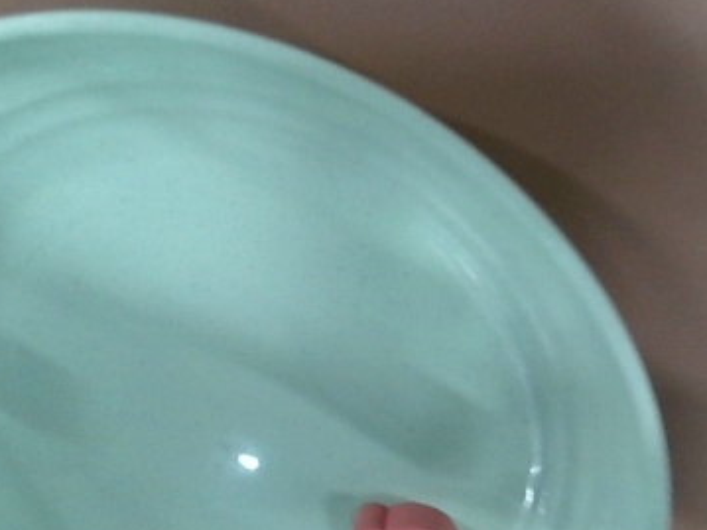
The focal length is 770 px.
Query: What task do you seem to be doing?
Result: I may be reaching towards or handling a plate, though the photo doesn't make the task certain.
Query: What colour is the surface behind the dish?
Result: Brownish pink.
Query: Camera-to-green plate @ (40,253) range? A rough figure will do. Don't use digits.
Result: six inches
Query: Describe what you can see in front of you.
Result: A large, shiny, pale green plate with a raised rim fills most of the view, running off the left and bottom edges. Soft shadows and a bright spot of reflected light lie across it, and a small reddish-pink rounded thing shows at the bottom edge. Behind the plate is a plain brownish surface.
